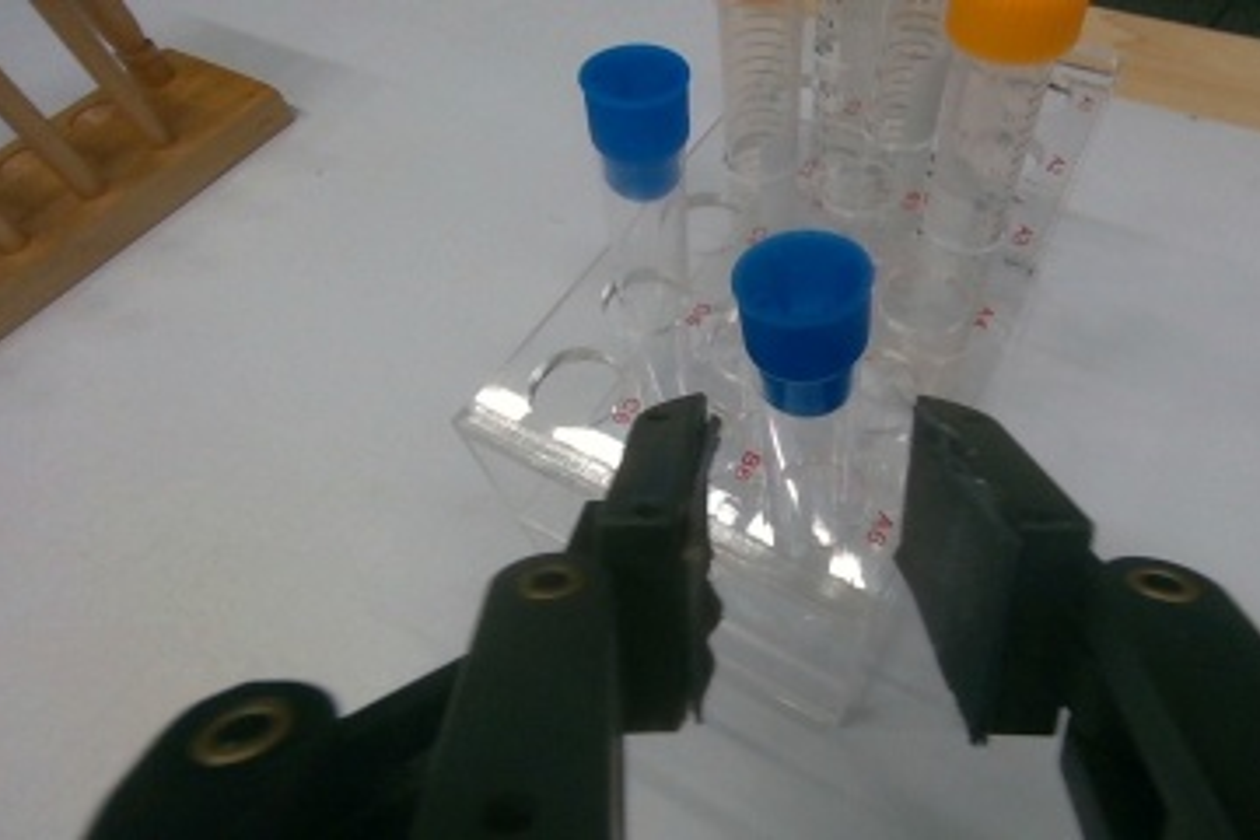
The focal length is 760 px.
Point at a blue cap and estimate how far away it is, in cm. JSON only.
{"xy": [803, 271], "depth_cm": 7.8}
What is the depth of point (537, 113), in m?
0.302
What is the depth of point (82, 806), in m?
0.170
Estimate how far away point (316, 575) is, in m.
0.198
